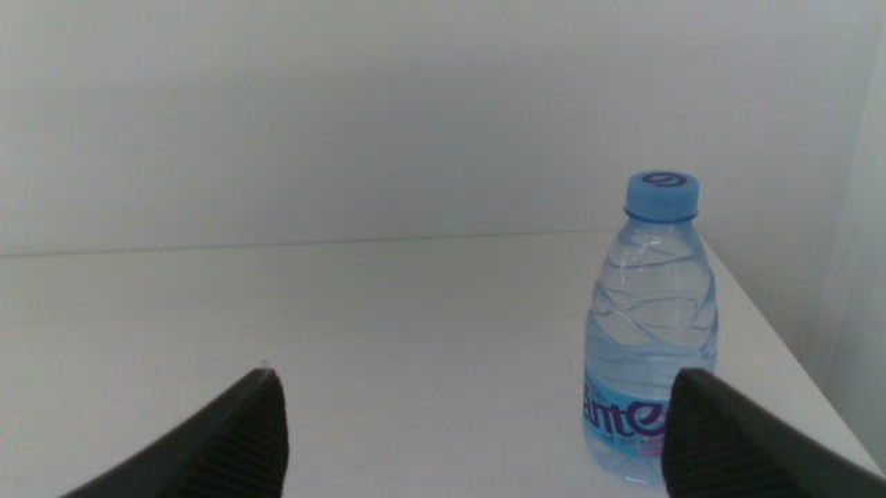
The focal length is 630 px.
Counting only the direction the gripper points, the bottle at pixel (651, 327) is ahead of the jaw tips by 6.3in.
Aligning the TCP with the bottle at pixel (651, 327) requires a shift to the right.
